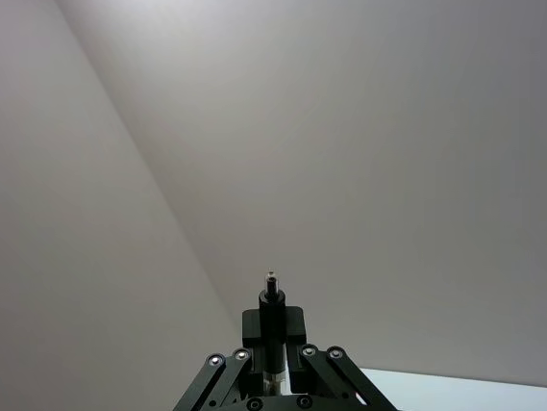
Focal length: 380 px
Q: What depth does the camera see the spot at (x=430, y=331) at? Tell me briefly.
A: The spot at (x=430, y=331) has a depth from the camera of 21.9 inches.
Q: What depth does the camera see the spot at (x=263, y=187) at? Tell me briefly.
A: The spot at (x=263, y=187) has a depth from the camera of 26.0 inches.
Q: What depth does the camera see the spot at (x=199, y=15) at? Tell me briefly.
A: The spot at (x=199, y=15) has a depth from the camera of 23.0 inches.
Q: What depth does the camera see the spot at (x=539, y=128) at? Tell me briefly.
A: The spot at (x=539, y=128) has a depth from the camera of 14.3 inches.
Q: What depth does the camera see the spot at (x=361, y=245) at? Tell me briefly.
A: The spot at (x=361, y=245) has a depth from the camera of 22.5 inches.
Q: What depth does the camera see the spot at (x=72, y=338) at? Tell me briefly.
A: The spot at (x=72, y=338) has a depth from the camera of 27.6 inches.
